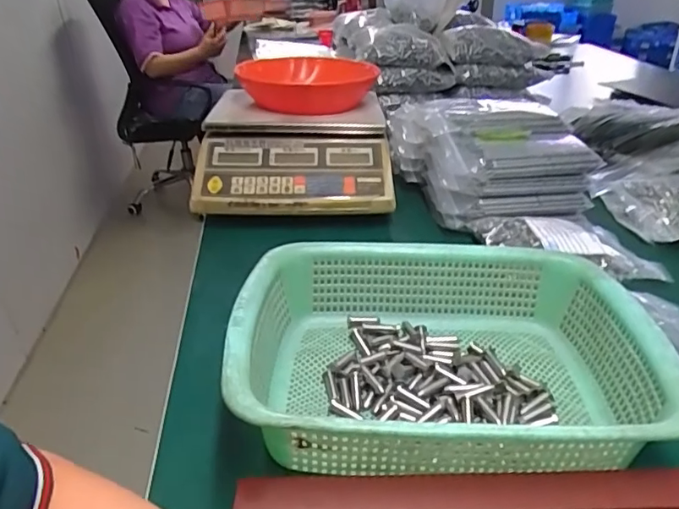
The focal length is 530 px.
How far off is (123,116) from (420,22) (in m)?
1.37

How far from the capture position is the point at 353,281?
0.48 metres

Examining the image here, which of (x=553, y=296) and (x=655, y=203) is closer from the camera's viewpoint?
(x=553, y=296)

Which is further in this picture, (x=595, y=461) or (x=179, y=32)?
(x=179, y=32)

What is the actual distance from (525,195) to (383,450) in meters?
0.44

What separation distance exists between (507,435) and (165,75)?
1.94 metres

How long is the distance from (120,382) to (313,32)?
57.12 inches

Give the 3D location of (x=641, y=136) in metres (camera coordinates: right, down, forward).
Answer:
(0.475, -0.186, 0.816)

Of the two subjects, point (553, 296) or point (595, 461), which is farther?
point (553, 296)

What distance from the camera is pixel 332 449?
31.8cm

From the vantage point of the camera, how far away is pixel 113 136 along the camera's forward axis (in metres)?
2.08

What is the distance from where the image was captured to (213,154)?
0.69 meters

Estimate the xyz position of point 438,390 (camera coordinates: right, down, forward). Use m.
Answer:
(0.077, 0.105, 0.408)

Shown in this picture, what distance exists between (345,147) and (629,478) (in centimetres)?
51.4

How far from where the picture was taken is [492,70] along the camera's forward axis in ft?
3.23

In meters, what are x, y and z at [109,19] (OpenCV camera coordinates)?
(-0.697, -0.712, 1.628)

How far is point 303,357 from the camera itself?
44.6cm

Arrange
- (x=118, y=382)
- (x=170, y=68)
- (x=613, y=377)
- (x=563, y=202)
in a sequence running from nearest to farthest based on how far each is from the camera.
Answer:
(x=613, y=377)
(x=563, y=202)
(x=118, y=382)
(x=170, y=68)

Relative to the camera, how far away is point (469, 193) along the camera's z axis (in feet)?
2.13

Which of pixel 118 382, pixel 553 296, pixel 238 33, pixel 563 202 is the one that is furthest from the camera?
pixel 238 33

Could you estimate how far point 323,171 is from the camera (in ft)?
2.25

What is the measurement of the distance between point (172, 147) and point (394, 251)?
1.94m

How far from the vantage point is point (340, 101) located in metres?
0.74
